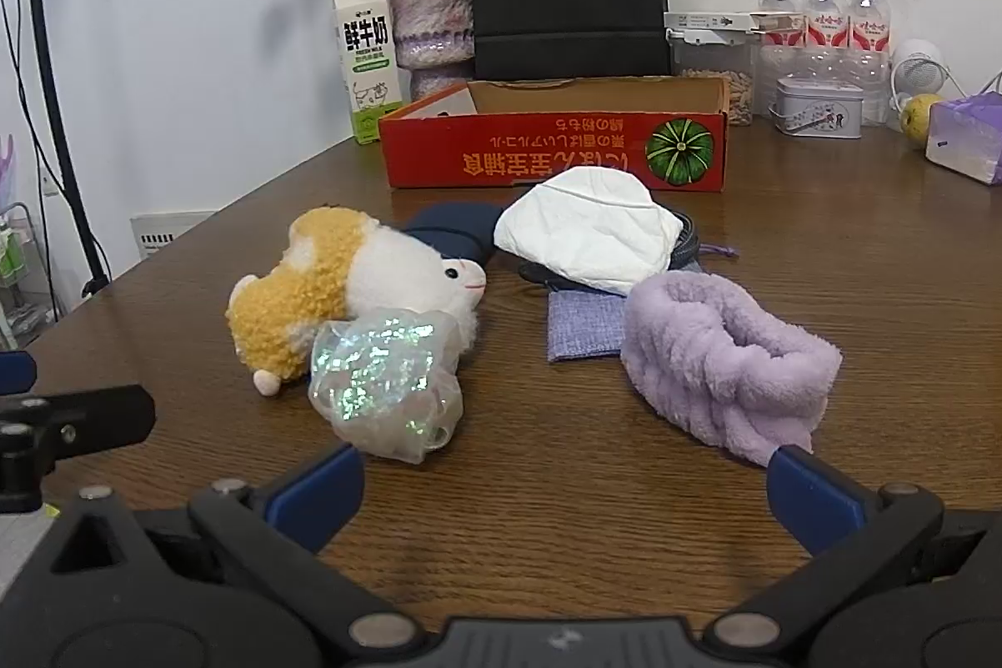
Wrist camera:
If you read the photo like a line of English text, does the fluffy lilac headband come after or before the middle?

After

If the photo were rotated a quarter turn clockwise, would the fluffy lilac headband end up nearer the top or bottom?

Bottom

